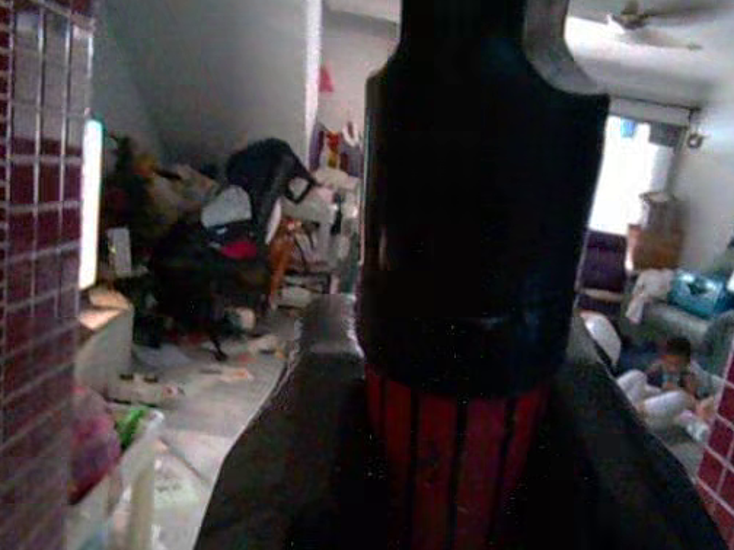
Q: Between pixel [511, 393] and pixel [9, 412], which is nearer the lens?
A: pixel [511, 393]
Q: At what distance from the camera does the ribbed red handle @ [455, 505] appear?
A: about 0.065 metres
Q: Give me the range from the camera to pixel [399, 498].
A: about 0.067 metres
